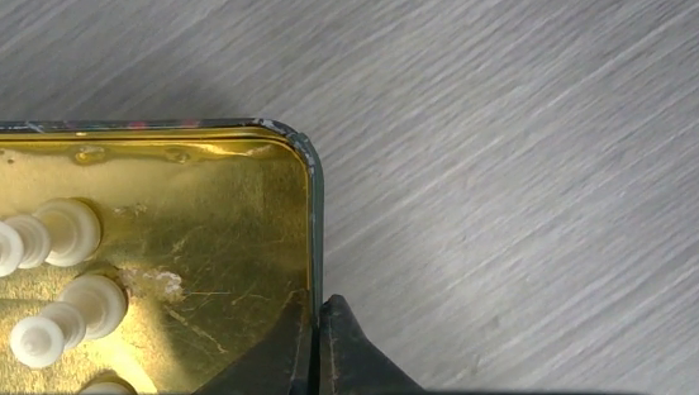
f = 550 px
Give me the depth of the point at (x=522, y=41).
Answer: Somewhere near 212 mm.
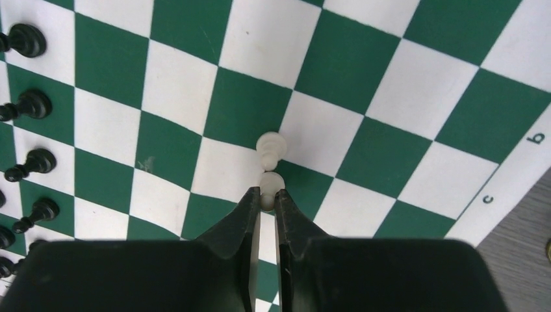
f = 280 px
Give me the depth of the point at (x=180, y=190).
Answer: Somewhere near 168 mm.
